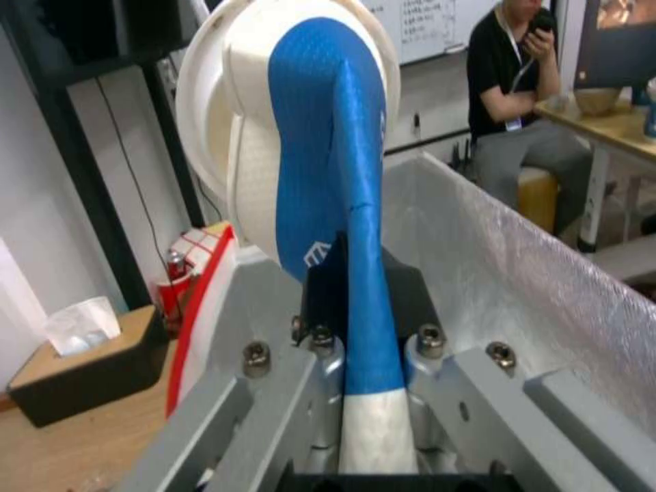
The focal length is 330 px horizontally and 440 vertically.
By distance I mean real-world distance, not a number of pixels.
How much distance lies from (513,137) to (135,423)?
5.781 ft

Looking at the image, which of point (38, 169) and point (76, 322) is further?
point (38, 169)

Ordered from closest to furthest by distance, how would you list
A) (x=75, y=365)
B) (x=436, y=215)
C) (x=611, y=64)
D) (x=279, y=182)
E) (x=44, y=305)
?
(x=279, y=182), (x=436, y=215), (x=75, y=365), (x=44, y=305), (x=611, y=64)

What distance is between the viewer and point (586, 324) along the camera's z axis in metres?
0.23

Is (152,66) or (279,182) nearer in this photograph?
(279,182)

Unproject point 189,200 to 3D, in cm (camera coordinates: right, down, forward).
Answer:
(-53.7, -13.1, 127.0)

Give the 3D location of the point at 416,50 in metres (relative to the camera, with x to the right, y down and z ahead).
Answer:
(0.619, -1.044, 2.344)

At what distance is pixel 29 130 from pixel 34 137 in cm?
1.2

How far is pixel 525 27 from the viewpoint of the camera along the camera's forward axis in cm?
162.7

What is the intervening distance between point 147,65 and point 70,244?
1.792 feet

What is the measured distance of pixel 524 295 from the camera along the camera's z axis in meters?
0.27

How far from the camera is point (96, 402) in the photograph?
1.978 feet

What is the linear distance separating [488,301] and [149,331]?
0.58m

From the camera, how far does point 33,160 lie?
67.2 cm

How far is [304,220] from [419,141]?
9.248 feet

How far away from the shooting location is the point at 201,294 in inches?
9.72

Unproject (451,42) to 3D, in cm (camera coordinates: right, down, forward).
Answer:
(87.5, -109.4, 236.4)

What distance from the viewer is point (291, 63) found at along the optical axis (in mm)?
135

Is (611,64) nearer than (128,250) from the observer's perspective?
No

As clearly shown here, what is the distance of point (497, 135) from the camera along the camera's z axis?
1.71 metres

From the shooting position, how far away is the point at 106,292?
0.83 m

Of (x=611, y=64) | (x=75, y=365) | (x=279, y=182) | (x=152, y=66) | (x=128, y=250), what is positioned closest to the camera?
(x=279, y=182)

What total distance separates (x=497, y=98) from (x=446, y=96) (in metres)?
1.05
